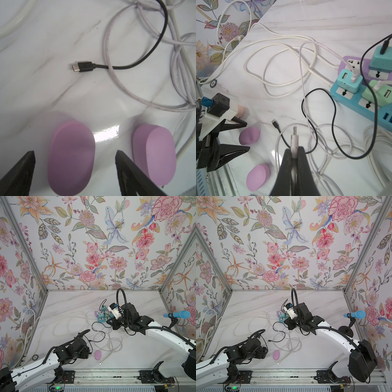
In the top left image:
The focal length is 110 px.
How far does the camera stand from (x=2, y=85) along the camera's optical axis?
0.09 metres

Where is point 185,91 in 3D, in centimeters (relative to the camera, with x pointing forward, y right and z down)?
(19.2, 12.5, -0.9)

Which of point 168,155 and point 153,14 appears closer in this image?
point 168,155

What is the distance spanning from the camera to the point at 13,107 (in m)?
0.09

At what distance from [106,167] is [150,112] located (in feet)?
0.28

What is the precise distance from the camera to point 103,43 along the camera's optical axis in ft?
0.44

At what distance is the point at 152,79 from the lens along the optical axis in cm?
16.6

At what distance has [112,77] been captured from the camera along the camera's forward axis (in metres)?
0.14

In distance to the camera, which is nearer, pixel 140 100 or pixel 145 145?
pixel 145 145

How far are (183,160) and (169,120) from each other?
0.195 feet

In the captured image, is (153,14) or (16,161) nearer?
(16,161)

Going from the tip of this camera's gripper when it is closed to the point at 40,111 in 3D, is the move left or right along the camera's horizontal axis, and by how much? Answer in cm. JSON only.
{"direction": "left", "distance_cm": 3.8}

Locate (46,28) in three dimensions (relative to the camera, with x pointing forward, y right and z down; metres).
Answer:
(0.105, -0.054, -0.068)

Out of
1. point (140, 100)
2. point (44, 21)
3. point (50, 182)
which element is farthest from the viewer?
point (140, 100)

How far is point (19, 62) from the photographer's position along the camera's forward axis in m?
0.09

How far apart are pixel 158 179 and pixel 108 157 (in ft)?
0.17

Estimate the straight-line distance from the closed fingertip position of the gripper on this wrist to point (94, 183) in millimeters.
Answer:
55

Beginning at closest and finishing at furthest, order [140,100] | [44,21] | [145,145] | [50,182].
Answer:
1. [50,182]
2. [44,21]
3. [145,145]
4. [140,100]

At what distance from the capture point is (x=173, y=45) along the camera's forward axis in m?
0.18

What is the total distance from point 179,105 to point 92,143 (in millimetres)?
152

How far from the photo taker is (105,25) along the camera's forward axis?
13.5 centimetres

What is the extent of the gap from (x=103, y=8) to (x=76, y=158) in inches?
6.13

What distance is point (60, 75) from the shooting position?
0.365 ft

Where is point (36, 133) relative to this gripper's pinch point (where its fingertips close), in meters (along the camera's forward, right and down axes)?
(0.007, -0.042, -0.015)

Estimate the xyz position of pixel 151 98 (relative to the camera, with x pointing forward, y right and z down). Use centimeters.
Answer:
(16.4, 6.8, 0.0)

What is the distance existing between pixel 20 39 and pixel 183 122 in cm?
23.6

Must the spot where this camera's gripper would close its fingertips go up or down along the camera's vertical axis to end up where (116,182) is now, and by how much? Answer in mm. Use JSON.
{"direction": "down", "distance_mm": 46}
